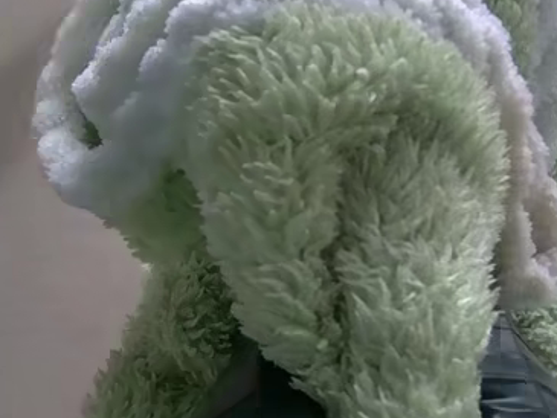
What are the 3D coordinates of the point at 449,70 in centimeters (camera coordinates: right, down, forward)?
(1.8, -1.5, 6.3)

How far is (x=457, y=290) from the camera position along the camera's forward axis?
60 millimetres

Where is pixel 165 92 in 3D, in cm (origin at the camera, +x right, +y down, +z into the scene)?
(-1.3, -1.3, 6.7)

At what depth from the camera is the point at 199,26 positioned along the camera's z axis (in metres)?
0.065

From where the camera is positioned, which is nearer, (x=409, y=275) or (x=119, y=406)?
(x=409, y=275)

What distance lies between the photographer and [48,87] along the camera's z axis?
0.094 meters

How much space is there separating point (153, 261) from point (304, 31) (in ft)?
0.140

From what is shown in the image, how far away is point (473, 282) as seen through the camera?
0.201 ft

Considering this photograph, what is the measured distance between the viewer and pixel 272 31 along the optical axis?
63 millimetres

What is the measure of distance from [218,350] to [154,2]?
46mm

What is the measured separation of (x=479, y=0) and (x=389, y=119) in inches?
1.07

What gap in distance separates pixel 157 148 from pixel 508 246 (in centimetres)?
4.4

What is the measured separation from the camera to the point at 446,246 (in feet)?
0.200

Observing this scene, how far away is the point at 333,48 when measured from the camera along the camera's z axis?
0.061 m

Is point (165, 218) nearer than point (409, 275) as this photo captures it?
No

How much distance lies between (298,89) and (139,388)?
50 mm

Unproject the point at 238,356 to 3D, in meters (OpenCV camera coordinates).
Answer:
(-0.005, 0.017, 0.069)

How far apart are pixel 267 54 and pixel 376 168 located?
0.052 ft

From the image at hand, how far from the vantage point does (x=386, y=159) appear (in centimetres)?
6.2

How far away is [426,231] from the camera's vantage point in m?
0.061

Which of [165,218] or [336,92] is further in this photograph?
[165,218]
